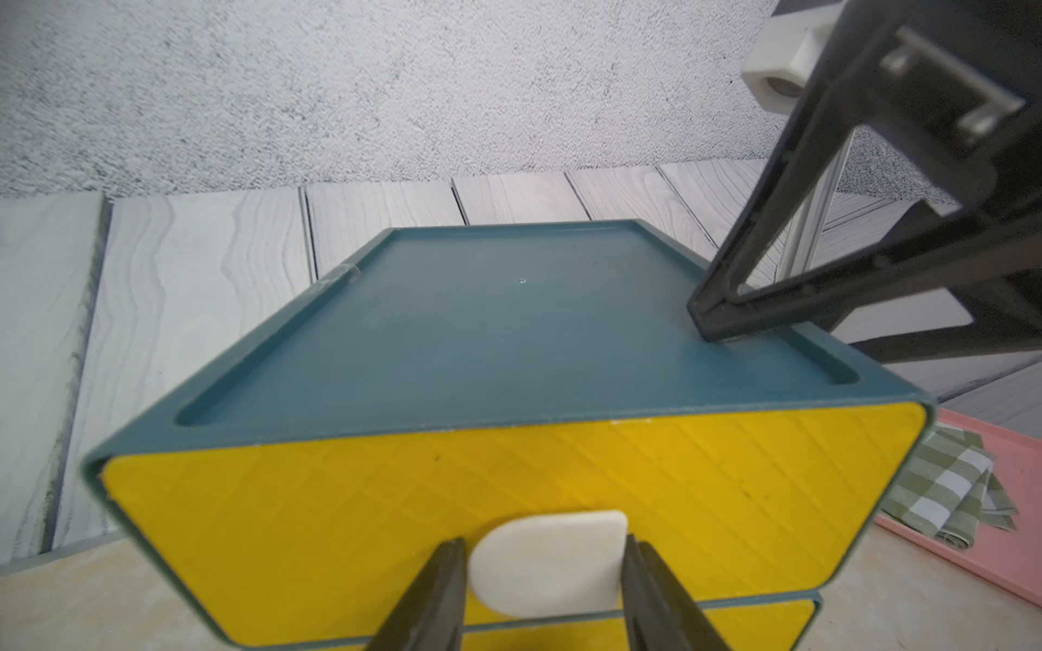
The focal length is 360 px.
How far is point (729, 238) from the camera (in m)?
0.101
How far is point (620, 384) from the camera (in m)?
0.092
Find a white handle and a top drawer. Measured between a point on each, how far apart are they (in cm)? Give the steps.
White handle: pixel (552, 581), depth ≈ 9.0 cm
Top drawer: pixel (366, 507), depth ≈ 8.3 cm
Gap in the image plane ≈ 4.7 cm
Depth gap = 9.0 - 8.3 = 0.7 cm
Total distance = √(gap in the image plane² + depth gap²) = √(4.7² + 0.7²) = 4.8 cm
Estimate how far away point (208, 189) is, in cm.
29.3
